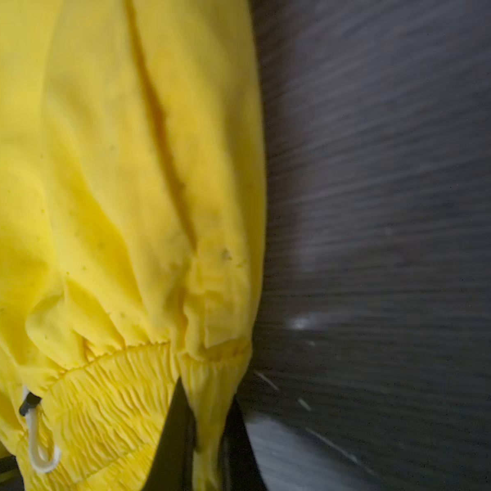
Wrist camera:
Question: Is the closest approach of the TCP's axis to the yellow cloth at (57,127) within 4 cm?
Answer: no

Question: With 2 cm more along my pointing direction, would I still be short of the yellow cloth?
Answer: yes

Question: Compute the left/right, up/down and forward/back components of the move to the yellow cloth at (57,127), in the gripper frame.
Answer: left: 5.0 cm / up: 8.0 cm / forward: 3.3 cm

